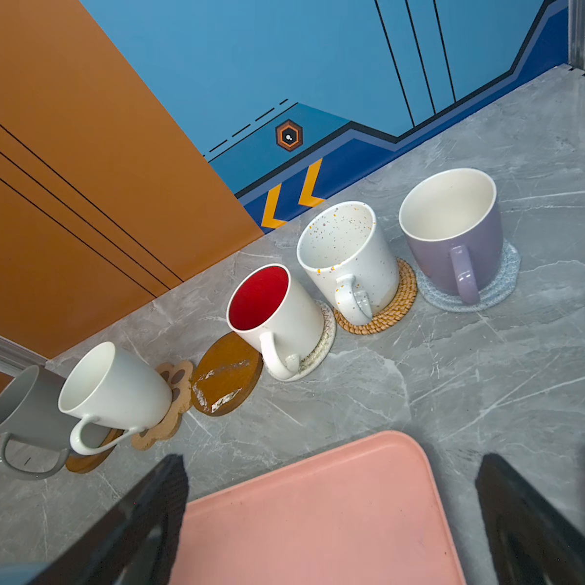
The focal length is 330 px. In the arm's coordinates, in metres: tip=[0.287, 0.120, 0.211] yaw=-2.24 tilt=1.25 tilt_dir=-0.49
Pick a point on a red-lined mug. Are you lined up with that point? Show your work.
Red-lined mug: at (287, 307)
Spot straight below the gripper: (470, 544)
Offset right in the image ≈ -0.116 m
Offset up in the image ≈ 0.181 m
Image right, in the arm's axes = (cos(yaw), sin(yaw)) = (cos(-2.24), sin(-2.24)) = (-0.620, -0.784)
Image up, in the arm's axes = (-sin(yaw), cos(yaw)) = (0.784, -0.620)
Move = offset right × image right + offset up × image up = -0.116 × (-0.620, -0.784) + 0.181 × (0.784, -0.620) = (0.214, -0.021) m
New position = tip + move = (0.287, 0.120) + (0.214, -0.021) = (0.501, 0.099) m
Length of the move = √(0.214² + (-0.021)²) = 0.215 m
Lined up (within 0.02 m)? 0.215 ≥ 0.02, so no
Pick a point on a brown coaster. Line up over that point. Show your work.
Brown coaster: at (225, 379)
Spot straight below the gripper: (470, 544)
Offset right in the image ≈ -0.252 m
Offset up in the image ≈ 0.170 m
Image right, in the arm's axes = (cos(yaw), sin(yaw)) = (cos(-2.24), sin(-2.24)) = (-0.620, -0.784)
Image up, in the arm's axes = (-sin(yaw), cos(yaw)) = (0.784, -0.620)
Move = offset right × image right + offset up × image up = -0.252 × (-0.620, -0.784) + 0.170 × (0.784, -0.620) = (0.290, 0.092) m
New position = tip + move = (0.287, 0.120) + (0.290, 0.092) = (0.577, 0.212) m
Length of the move = √(0.290² + 0.092²) = 0.304 m
Lined up before the move (within 0.02 m)? 0.304 ≥ 0.02, so no
